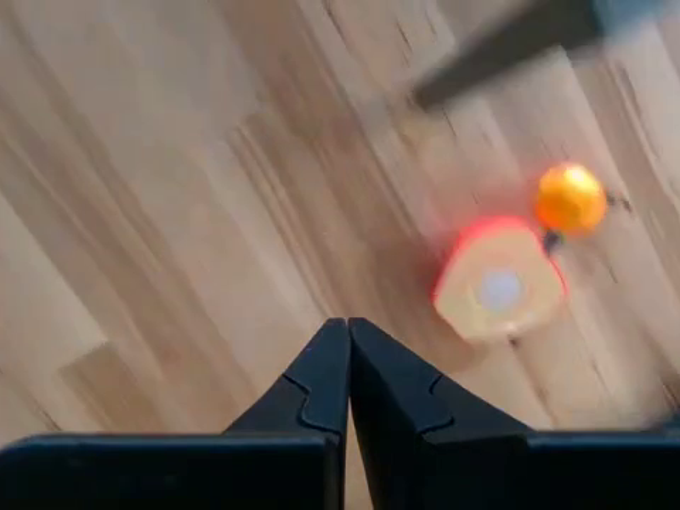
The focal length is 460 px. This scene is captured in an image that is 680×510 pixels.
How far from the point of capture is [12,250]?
212mm

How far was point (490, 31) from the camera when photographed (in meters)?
0.221

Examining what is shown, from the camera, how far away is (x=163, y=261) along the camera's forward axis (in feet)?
0.730

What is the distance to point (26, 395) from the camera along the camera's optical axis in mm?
226

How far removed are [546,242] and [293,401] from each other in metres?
0.194

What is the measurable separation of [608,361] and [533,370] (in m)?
0.043

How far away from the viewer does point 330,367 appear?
0.251 feet

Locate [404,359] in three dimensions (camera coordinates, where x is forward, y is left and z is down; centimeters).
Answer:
(8.1, -1.1, 1.8)

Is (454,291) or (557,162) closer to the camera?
(454,291)

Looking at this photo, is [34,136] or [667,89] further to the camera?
[667,89]

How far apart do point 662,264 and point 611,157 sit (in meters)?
0.066

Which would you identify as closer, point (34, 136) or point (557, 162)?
point (34, 136)

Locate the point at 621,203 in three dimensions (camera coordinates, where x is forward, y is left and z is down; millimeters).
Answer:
(245, -145, -27)

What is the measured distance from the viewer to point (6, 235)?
0.692 feet

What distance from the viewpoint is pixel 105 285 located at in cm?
22.1

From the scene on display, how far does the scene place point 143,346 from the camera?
22.9 centimetres

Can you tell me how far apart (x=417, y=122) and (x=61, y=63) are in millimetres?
168

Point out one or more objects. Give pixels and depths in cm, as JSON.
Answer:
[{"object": "small orange ball", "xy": [570, 200], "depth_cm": 21.7}]
